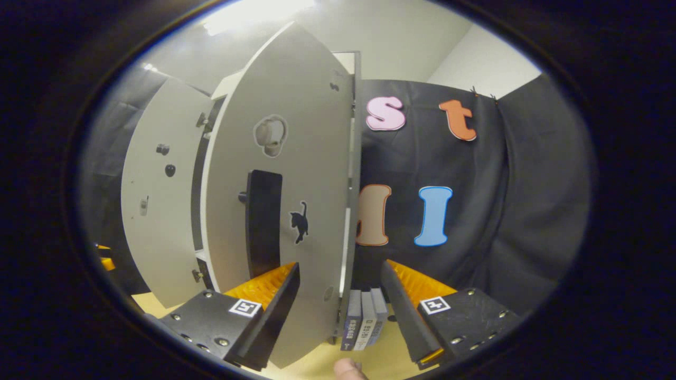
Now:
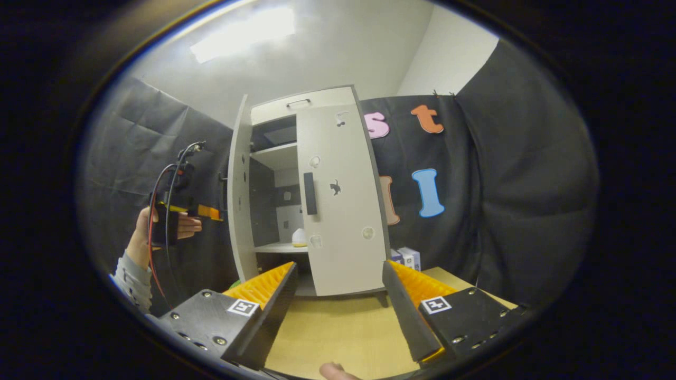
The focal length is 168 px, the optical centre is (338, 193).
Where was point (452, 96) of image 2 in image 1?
[493, 99]
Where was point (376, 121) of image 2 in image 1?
[389, 108]
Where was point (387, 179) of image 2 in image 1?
[385, 190]
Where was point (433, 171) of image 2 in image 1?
[448, 190]
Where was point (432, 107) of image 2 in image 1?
[467, 106]
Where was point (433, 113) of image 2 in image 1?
[467, 113]
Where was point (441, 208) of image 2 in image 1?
[444, 238]
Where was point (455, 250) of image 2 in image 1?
hidden
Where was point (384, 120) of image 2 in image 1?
[401, 109]
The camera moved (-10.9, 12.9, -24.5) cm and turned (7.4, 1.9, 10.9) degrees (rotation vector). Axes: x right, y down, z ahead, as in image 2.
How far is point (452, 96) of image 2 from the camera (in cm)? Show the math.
Same point in image 1: (493, 99)
Lens distortion: too large to triangulate
Depth: about 88.5 cm
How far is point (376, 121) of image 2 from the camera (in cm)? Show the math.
Same point in image 1: (389, 108)
Lens distortion: too large to triangulate
Depth: about 104.4 cm
